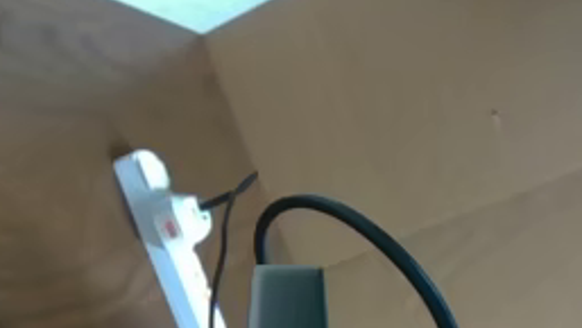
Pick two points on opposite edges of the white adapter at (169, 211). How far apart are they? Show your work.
Physical size ~ 17.2 cm
Edge pixels: (144, 150), (208, 307)
Size in the image = sqrt((208 - 144)**2 + (307 - 150)**2) = 170 px
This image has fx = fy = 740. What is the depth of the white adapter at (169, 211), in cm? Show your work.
Depth = focal length * physical size / size in the image = 740 * 17.2 / 170 = 74.9 cm
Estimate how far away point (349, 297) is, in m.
1.115
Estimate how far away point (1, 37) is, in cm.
63.9
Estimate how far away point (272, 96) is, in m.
1.136
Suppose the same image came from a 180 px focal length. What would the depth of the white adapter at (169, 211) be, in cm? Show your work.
Depth = focal length * physical size / size in the image = 180 * 17.2 / 170 = 18.2 cm
